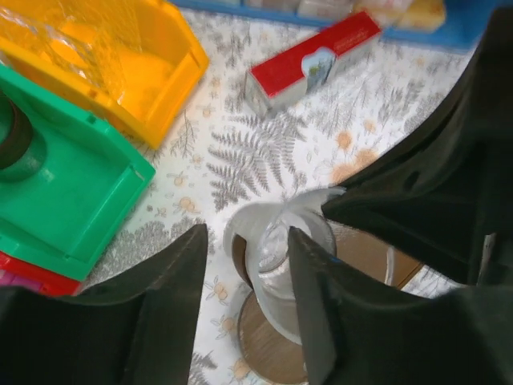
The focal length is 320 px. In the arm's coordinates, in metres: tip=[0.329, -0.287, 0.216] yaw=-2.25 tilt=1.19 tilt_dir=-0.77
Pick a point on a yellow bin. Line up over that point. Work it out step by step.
Yellow bin: pixel (127, 60)
Going straight down, the gripper lands at: (208, 265)
Offset right in the picture ≈ -0.103 m
Offset up in the picture ≈ 0.224 m
Picture right, in the arm's axes = (cos(yaw), sin(yaw)) = (cos(-2.25), sin(-2.25)) = (-0.628, -0.778)
Picture up, in the arm's axes = (-sin(yaw), cos(yaw)) = (0.778, -0.628)
Move = offset right × picture right + offset up × picture up = -0.103 × (-0.628, -0.778) + 0.224 × (0.778, -0.628) = (0.239, -0.061) m
New position = tip + move = (0.329, -0.287) + (0.239, -0.061) = (0.568, -0.348) m
Distance to move = √(0.239² + (-0.061)²) = 0.247 m
Lined up before the move (within 0.02 m)? 0.247 ≥ 0.02, so no
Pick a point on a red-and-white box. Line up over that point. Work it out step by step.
Red-and-white box: pixel (280, 80)
Going straight down, the gripper lands at: (208, 265)
Offset right in the picture ≈ 0.065 m
Offset up in the picture ≈ 0.192 m
Picture right, in the arm's axes = (cos(yaw), sin(yaw)) = (cos(-2.25), sin(-2.25)) = (-0.628, -0.778)
Picture up, in the arm's axes = (-sin(yaw), cos(yaw)) = (0.778, -0.628)
Move = offset right × picture right + offset up × picture up = 0.065 × (-0.628, -0.778) + 0.192 × (0.778, -0.628) = (0.109, -0.171) m
New position = tip + move = (0.329, -0.287) + (0.109, -0.171) = (0.438, -0.458) m
Distance to move = √(0.109² + (-0.171)²) = 0.203 m
Lined up before the move (within 0.02 m)? 0.203 ≥ 0.02, so no
